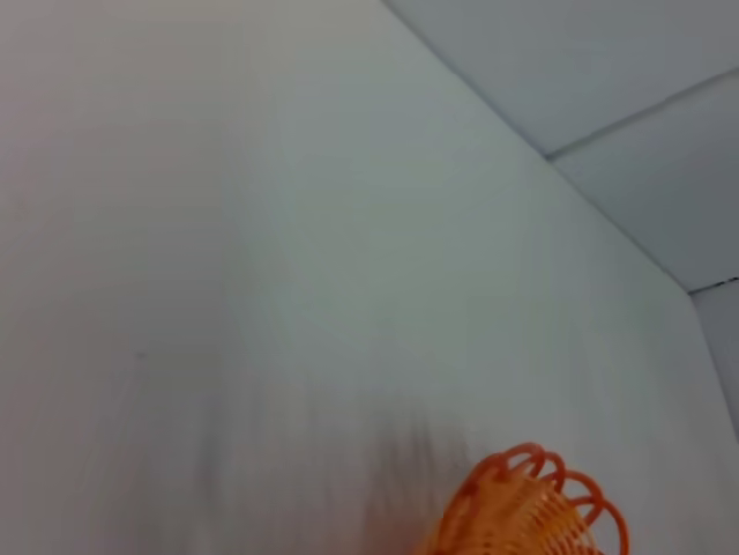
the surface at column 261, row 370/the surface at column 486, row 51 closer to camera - The surface at column 261, row 370
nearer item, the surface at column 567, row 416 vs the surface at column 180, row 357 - The surface at column 180, row 357
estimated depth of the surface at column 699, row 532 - 54.6cm
